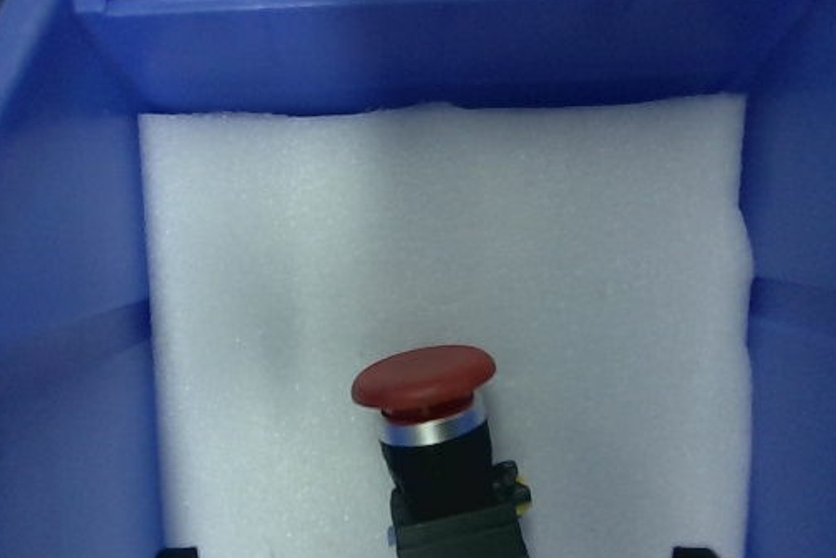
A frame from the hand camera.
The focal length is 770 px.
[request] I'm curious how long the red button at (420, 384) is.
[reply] The longest visible dimension of the red button at (420, 384) is 3.7 cm.
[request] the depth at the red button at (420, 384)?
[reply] The estimated depth of the red button at (420, 384) from the camera is 19.0 cm.
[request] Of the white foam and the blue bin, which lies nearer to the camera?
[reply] Of the white foam and the blue bin, nearest the camera position is the blue bin.
